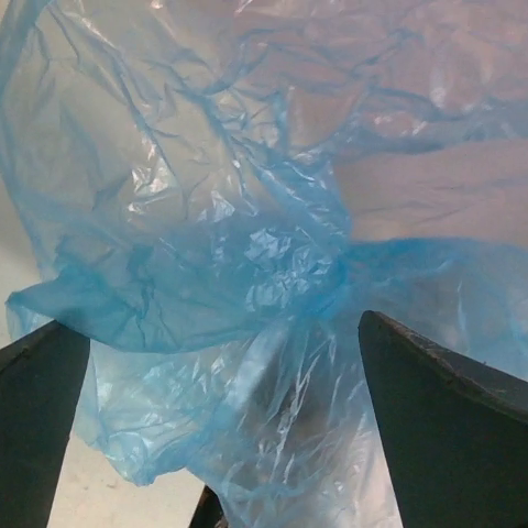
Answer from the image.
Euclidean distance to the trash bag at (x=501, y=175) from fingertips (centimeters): 19
